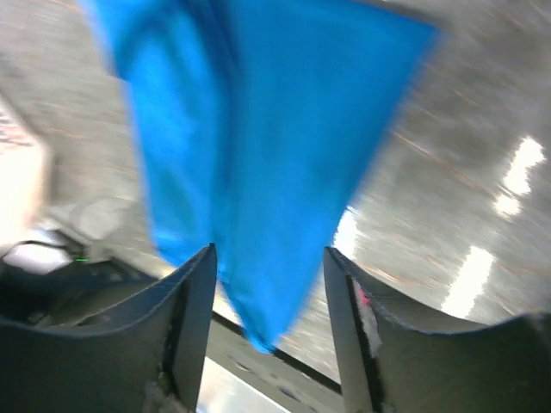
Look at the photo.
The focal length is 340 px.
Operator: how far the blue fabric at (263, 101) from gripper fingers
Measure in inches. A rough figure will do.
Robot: roughly 3in
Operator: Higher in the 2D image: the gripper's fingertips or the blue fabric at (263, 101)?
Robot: the blue fabric at (263, 101)
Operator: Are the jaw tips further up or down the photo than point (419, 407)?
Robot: up
